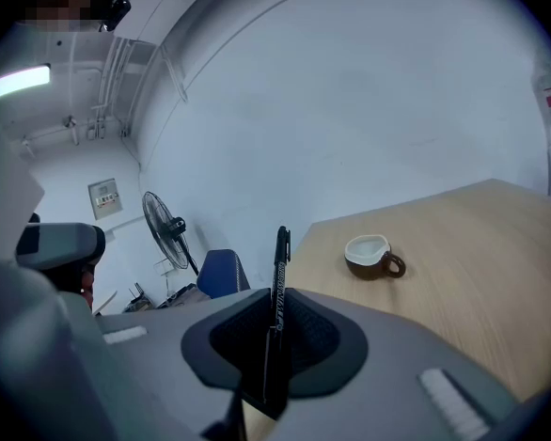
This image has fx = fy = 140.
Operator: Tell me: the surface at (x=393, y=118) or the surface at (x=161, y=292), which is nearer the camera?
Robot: the surface at (x=393, y=118)
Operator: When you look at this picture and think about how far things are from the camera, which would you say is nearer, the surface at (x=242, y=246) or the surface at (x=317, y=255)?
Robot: the surface at (x=317, y=255)
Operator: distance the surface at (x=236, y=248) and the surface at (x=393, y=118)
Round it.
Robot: 139 centimeters
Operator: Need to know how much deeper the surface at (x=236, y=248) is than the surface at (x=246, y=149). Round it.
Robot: 39 centimeters
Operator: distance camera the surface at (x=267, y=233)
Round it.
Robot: 101 centimeters
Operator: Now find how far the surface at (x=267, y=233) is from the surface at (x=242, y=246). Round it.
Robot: 33 centimeters
